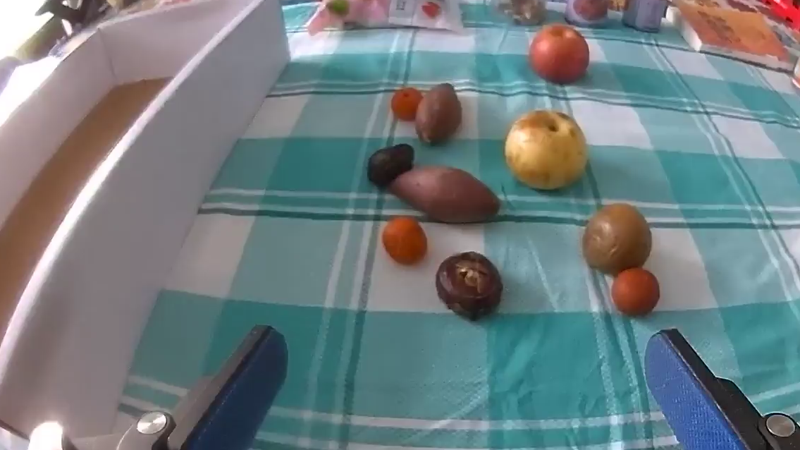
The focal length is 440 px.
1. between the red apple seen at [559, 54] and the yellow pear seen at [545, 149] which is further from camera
red apple
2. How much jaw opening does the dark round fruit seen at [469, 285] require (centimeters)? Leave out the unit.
4.4
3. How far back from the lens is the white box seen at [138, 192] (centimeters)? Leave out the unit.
23.7
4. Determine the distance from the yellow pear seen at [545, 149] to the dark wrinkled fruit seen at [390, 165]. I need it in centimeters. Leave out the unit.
11.7
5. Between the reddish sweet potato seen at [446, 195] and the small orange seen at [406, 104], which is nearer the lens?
reddish sweet potato
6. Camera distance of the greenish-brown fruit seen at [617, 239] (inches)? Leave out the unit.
10.6
